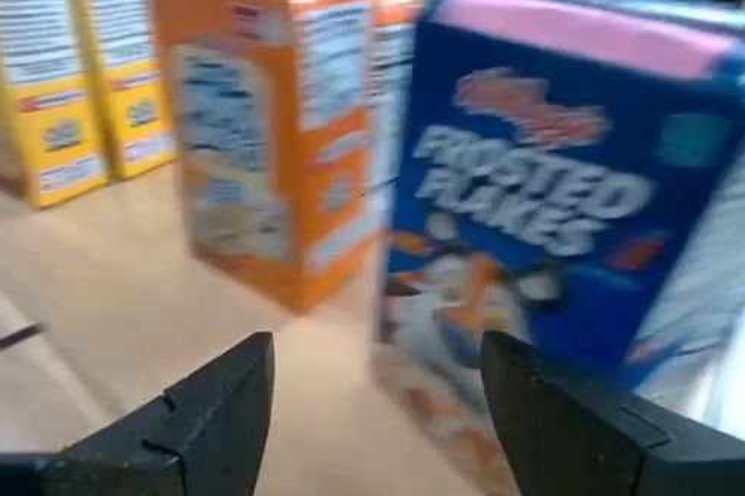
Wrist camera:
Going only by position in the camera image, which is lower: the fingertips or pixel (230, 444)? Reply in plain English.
Pixel (230, 444) is lower in the camera image.
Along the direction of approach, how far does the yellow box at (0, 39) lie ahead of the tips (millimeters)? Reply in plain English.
Along the gripper's pointing direction, the yellow box at (0, 39) lies ahead of the fingertips by 143 mm.
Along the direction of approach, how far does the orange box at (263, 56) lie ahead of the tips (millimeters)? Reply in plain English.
Along the gripper's pointing direction, the orange box at (263, 56) lies ahead of the fingertips by 67 mm.
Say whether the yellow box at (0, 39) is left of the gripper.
yes
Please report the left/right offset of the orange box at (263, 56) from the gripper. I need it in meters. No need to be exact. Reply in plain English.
The lateral offset of the orange box at (263, 56) from the gripper fingertips is 0.03 m left.
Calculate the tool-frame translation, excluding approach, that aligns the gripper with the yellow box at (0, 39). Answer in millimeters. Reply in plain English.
Aligning the claw with the yellow box at (0, 39) in the end effector's frame takes 163 mm left and 75 mm up.
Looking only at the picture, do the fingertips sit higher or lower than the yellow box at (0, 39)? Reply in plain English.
In the picture, the fingertips appear lower than the yellow box at (0, 39).
